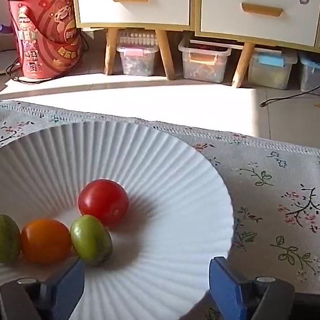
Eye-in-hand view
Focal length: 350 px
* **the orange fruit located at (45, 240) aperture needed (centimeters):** 3.5
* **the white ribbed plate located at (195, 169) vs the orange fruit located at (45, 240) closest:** orange fruit
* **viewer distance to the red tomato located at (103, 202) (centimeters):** 25.1
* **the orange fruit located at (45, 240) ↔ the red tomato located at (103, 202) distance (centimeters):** 5.0
